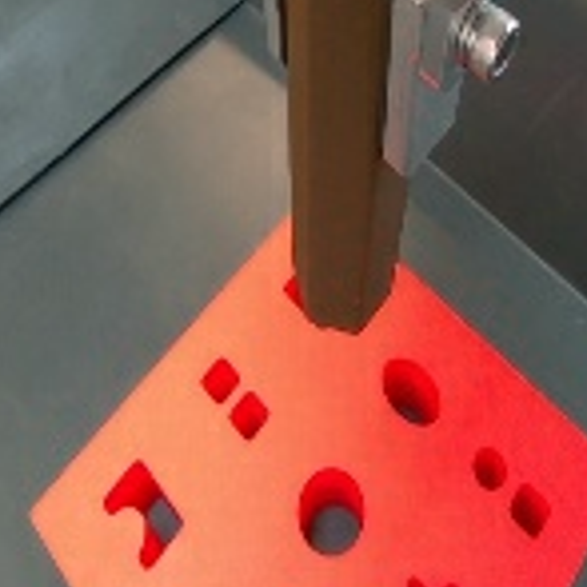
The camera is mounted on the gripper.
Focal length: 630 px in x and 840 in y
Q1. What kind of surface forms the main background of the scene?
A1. A flat grey surface

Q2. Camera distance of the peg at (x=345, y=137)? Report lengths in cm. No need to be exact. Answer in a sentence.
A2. The peg at (x=345, y=137) is at a depth of 14 cm.

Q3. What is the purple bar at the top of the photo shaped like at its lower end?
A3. The bar is brown, not purple; its end is angular.

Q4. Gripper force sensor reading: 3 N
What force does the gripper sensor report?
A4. The gripper force sensor reports 3 N.

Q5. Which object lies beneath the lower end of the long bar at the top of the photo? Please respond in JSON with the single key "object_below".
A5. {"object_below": "red board with holes"}

